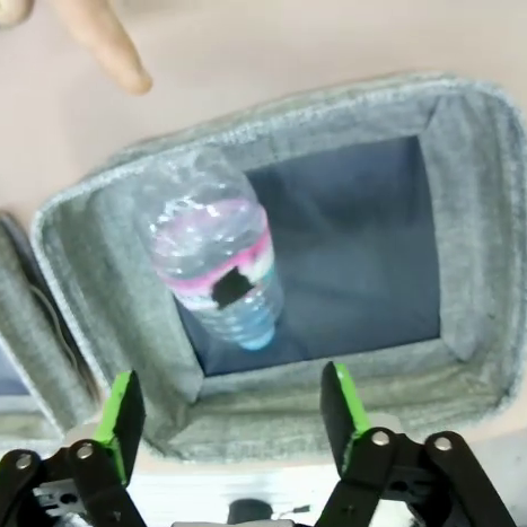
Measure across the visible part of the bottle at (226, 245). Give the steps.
Actual span ≈ 6.1 cm
Opposite edges: (158, 273), (269, 228)
Span in pixels = √((269 − 158)² + (273 − 228)²) = 120 px
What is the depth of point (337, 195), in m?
0.27
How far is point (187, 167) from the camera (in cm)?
19.8
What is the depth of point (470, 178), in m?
0.23
